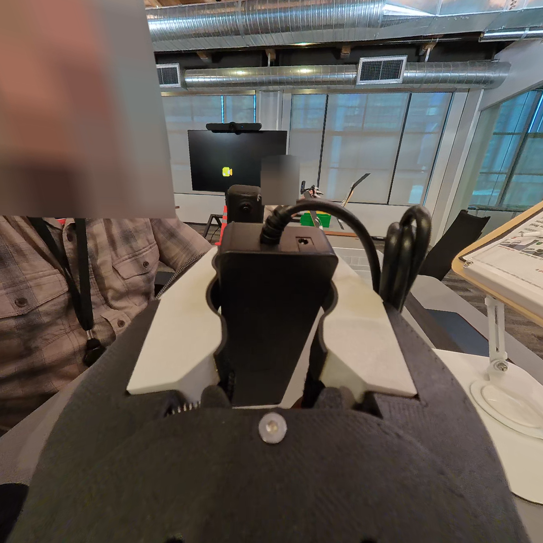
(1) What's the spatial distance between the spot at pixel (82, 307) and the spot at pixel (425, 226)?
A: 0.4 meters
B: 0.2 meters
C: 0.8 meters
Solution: A
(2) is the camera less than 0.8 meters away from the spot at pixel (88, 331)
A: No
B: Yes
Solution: B
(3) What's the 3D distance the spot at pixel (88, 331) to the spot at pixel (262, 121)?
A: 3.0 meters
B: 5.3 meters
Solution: B
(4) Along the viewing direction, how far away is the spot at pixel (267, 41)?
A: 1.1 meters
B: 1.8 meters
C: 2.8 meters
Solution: C
